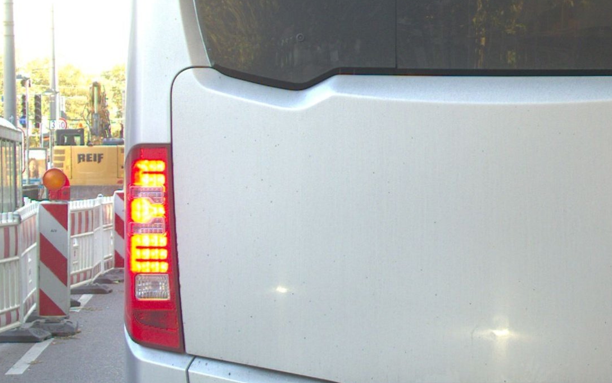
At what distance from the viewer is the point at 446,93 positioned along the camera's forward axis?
6.26 metres

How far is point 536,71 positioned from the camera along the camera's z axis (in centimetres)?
627

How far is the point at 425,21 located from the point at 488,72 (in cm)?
26

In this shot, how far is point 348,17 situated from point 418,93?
0.34m

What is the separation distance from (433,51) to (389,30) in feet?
0.52

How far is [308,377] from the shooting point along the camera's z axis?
20.7 ft

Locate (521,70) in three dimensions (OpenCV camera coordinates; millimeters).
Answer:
(700, -390, 6231)

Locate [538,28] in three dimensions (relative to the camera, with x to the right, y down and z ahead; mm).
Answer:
(759, -526, 6256)

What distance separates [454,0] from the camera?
20.5ft

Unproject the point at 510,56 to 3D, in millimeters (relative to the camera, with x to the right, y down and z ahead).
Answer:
(669, -438, 6276)

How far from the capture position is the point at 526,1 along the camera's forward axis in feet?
20.7

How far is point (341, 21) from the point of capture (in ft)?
20.5

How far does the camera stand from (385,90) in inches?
246

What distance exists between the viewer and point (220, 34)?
6.30 m

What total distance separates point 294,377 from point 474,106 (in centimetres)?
106

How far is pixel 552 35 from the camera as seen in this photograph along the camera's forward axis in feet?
20.3

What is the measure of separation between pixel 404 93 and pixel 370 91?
58 cm

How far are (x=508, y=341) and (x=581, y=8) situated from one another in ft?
3.62
